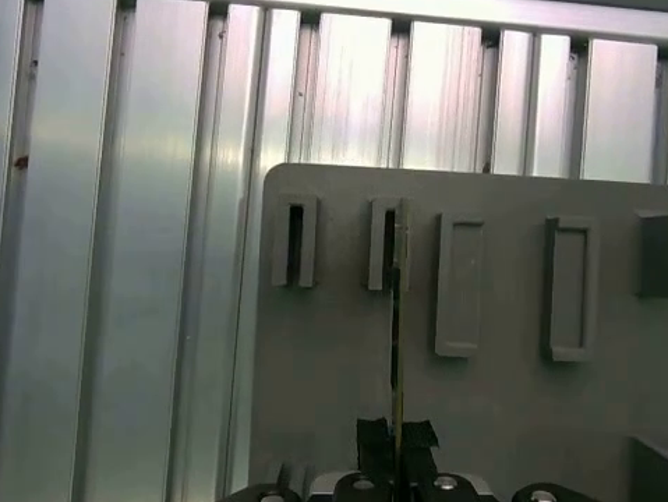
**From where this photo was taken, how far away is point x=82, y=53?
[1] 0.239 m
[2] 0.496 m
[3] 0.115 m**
1

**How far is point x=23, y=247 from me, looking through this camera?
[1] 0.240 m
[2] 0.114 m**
1

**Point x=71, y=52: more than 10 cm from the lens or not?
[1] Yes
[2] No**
1

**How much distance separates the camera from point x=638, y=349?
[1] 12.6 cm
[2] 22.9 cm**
2

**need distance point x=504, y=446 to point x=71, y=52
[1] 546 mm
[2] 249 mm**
2

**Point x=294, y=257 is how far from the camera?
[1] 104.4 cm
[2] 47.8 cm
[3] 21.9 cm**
3

